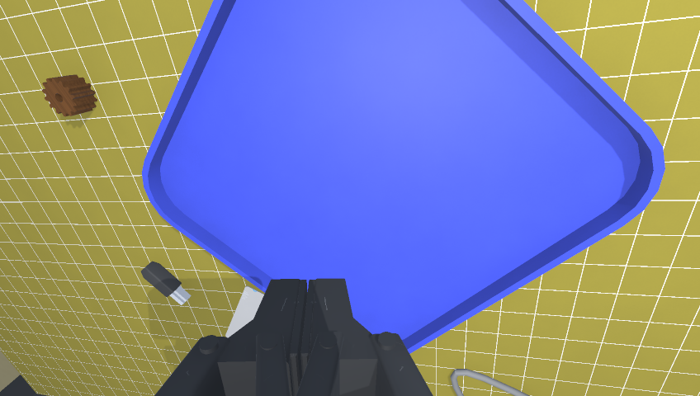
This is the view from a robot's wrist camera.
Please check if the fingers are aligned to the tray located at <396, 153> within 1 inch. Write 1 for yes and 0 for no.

0

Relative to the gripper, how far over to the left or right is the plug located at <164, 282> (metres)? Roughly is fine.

left 0.16

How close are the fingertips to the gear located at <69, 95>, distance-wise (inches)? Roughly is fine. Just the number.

10

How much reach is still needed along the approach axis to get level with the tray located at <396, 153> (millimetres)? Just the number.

118

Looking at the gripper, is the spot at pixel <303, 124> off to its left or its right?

left

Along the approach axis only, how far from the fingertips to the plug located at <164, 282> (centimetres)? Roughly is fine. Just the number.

16

